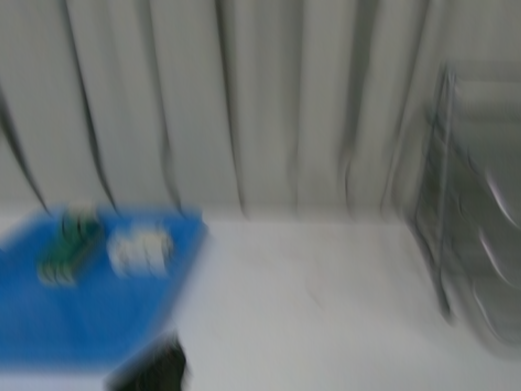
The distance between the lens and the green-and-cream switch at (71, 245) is 59.2 centimeters.
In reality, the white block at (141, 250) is 8.4 centimeters wide.
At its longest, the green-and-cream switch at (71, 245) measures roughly 11.8 centimeters.
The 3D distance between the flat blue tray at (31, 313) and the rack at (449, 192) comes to 52.7 centimeters.
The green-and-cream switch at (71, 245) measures 5.6 centimeters across.
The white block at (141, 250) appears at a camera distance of 58.1 centimeters.
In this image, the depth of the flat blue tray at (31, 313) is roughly 51.9 centimeters.
